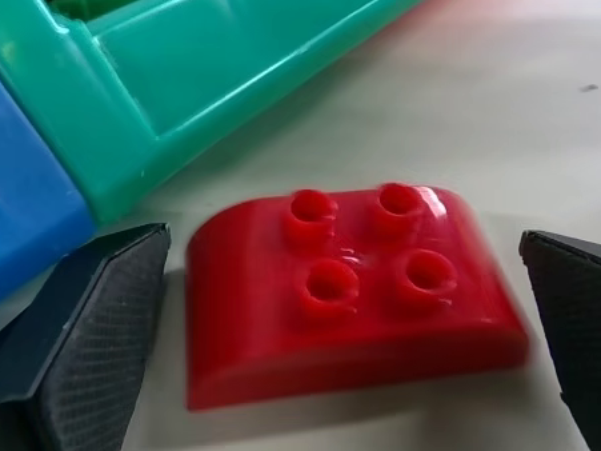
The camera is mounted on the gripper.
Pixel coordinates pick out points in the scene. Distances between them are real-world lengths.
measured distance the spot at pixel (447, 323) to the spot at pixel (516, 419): 1 inch.
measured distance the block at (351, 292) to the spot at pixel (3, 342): 2 inches.
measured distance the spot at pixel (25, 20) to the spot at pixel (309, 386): 3 inches.
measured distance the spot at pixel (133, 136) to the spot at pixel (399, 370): 2 inches.
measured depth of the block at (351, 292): 3 inches.
